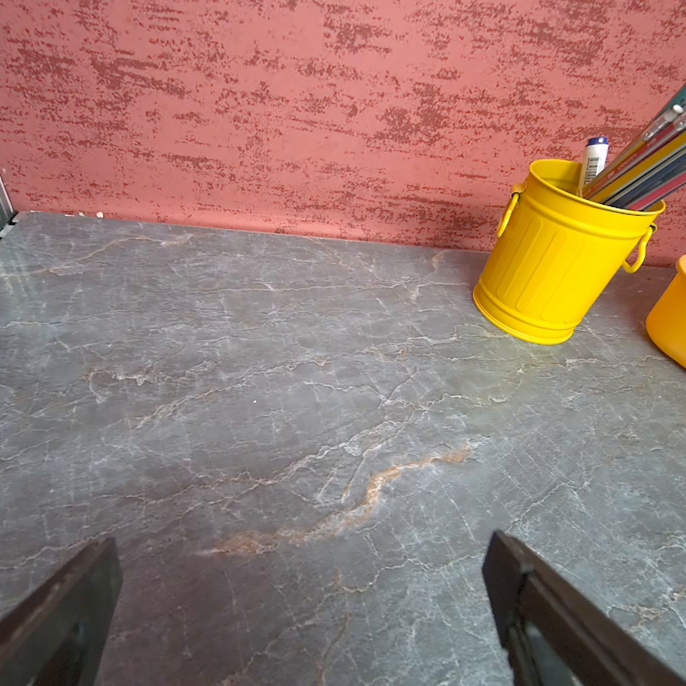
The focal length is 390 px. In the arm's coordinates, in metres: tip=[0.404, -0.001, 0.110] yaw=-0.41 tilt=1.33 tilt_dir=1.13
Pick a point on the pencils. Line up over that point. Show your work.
Pencils: pixel (672, 149)
Going straight down, the gripper lands at: (272, 665)
Gap right in the picture ≈ 0.212 m
Gap up in the picture ≈ 0.201 m
Picture right, in the arm's axes = (cos(yaw), sin(yaw)) = (cos(-0.41), sin(-0.41)) = (0.917, -0.399)
Picture up, in the arm's axes = (-sin(yaw), cos(yaw)) = (0.399, 0.917)
Move = gap right × picture right + gap up × picture up = 0.212 × (0.917, -0.399) + 0.201 × (0.399, 0.917) = (0.275, 0.100) m
Goal = tip + move = (0.404, -0.001) + (0.275, 0.100) = (0.679, 0.099) m
Distance to move = √(0.275² + 0.100²) = 0.293 m
Lined up to begin with (within 0.02 m)? 0.293 ≥ 0.02, so no
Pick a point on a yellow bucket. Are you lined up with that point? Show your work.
Yellow bucket: pixel (546, 267)
Going straight down, the gripper lands at: (272, 665)
Gap right in the picture ≈ 0.197 m
Gap up in the picture ≈ 0.224 m
Picture right, in the arm's axes = (cos(yaw), sin(yaw)) = (cos(-0.41), sin(-0.41)) = (0.917, -0.399)
Picture up, in the arm's axes = (-sin(yaw), cos(yaw)) = (0.399, 0.917)
Move = gap right × picture right + gap up × picture up = 0.197 × (0.917, -0.399) + 0.224 × (0.399, 0.917) = (0.270, 0.127) m
Goal = tip + move = (0.404, -0.001) + (0.270, 0.127) = (0.674, 0.126) m
Distance to move = √(0.270² + 0.127²) = 0.298 m
Lined up (within 0.02 m)? 0.298 ≥ 0.02, so no
